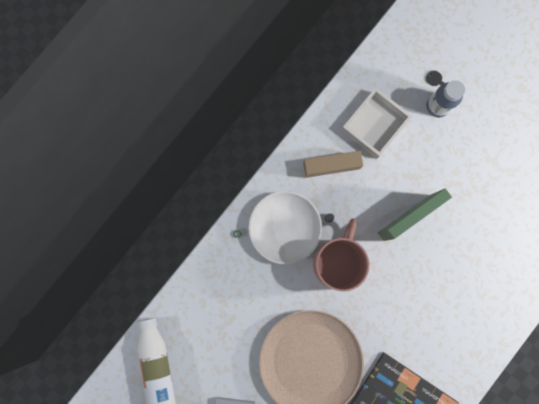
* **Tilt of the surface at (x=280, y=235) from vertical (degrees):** 90 deg
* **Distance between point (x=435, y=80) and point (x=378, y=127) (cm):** 13 cm
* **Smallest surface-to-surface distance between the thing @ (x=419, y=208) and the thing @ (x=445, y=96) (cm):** 14 cm
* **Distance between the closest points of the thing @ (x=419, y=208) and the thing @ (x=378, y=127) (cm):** 10 cm
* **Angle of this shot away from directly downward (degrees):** 6 deg
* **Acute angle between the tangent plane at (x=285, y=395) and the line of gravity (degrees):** 64 deg
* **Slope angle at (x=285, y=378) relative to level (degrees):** 0 deg
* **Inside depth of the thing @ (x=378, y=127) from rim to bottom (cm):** 2 cm
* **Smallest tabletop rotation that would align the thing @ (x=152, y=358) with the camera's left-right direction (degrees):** 79 deg
